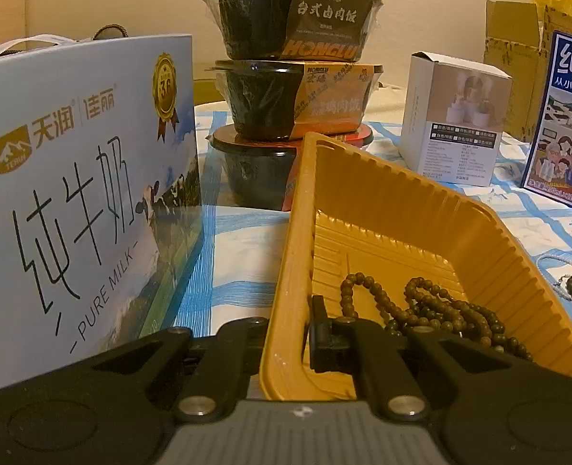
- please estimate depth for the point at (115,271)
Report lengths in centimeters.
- approximately 16.5 cm
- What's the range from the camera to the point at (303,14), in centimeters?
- approximately 29.7 cm
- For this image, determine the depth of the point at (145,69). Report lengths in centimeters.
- approximately 17.9 cm
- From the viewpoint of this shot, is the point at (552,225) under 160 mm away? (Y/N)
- N
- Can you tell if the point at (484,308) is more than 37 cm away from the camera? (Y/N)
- N
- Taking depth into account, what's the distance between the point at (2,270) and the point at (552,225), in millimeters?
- approximately 561 mm
